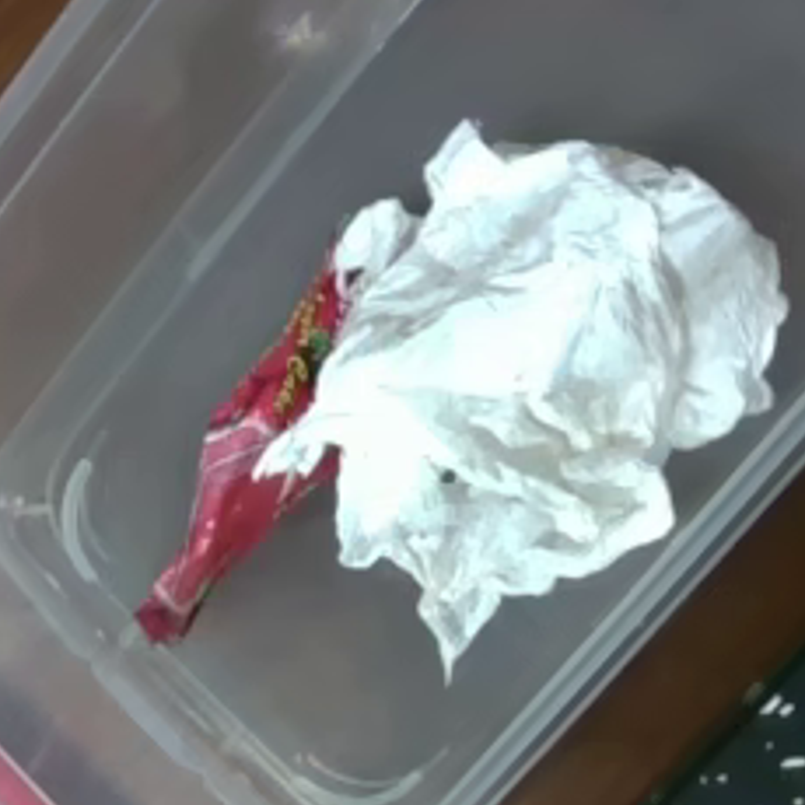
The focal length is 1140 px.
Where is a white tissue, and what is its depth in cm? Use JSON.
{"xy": [551, 351], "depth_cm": 29.2}
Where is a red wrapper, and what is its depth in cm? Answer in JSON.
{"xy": [239, 505], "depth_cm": 32.9}
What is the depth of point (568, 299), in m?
0.290
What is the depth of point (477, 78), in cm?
33.8
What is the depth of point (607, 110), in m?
0.328
